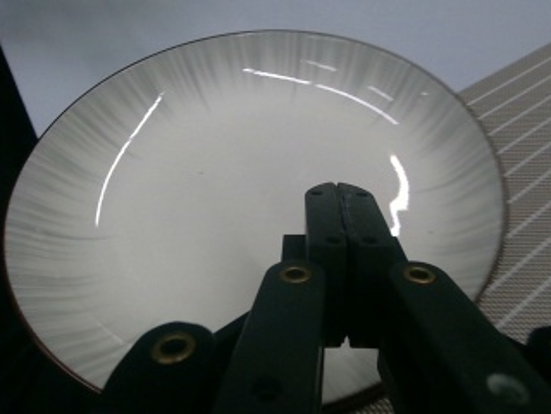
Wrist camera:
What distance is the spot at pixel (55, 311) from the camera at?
12.1 cm
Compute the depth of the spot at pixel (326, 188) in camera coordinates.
11.2 cm
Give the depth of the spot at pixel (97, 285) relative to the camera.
14.5 cm
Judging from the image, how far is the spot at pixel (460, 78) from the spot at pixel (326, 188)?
18.4 cm
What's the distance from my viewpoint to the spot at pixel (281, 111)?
20.4 cm
